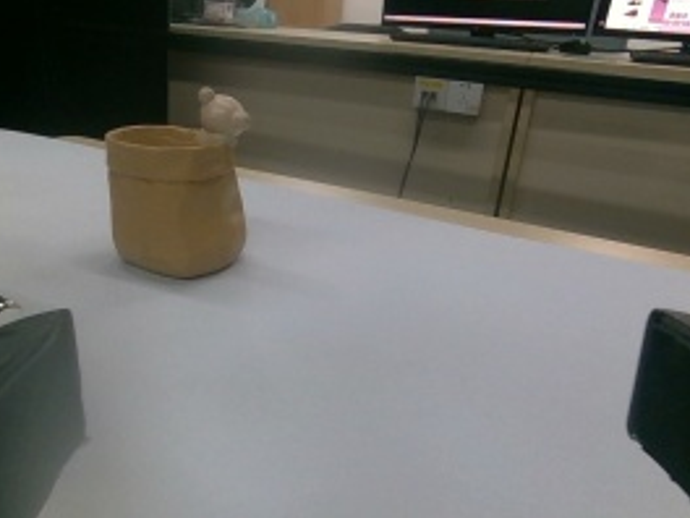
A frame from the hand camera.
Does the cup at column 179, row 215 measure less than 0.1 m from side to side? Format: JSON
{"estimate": true}
